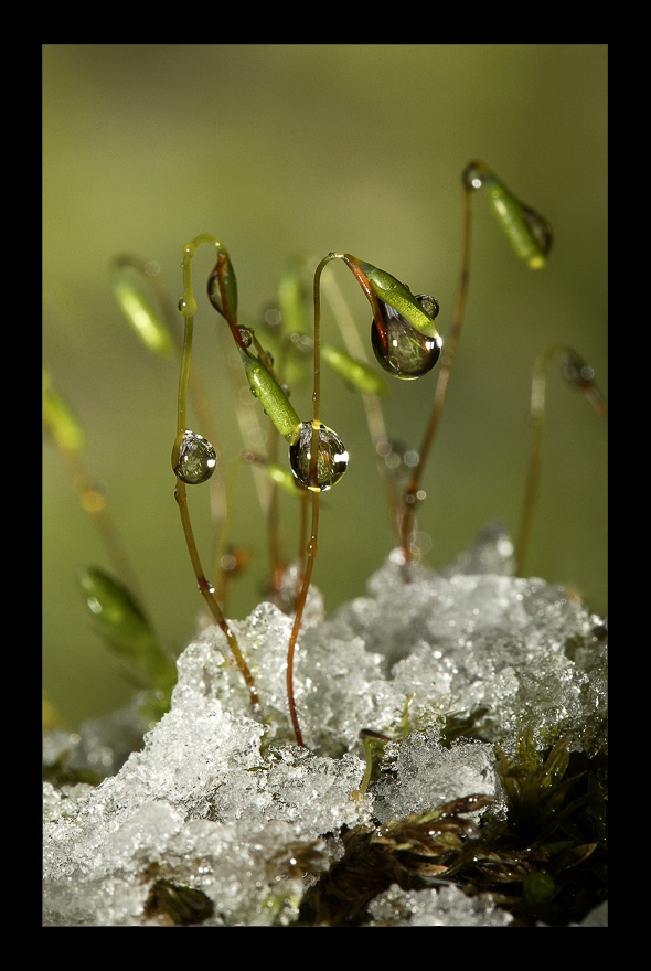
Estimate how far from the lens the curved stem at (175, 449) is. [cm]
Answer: 3.4 cm.
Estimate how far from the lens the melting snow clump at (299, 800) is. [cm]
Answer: 3.2 cm.
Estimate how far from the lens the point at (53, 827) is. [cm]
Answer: 3.4 cm.
